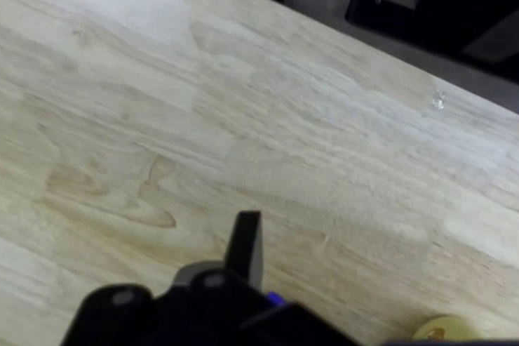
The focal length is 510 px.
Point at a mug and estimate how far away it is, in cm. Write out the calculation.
Position in the image: (448, 328)
Edge pixels: (418, 327), (474, 327)
Size in pixels = 474 - 418 = 56 px
Actual size ≈ 5.6 cm
Distance from the camera = focal length * actual size / size in pixels = 510 * 5.6 / 56 = 51.0 cm
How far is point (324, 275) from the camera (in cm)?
53.0
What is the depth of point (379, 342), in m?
0.531
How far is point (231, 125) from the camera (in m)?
0.528
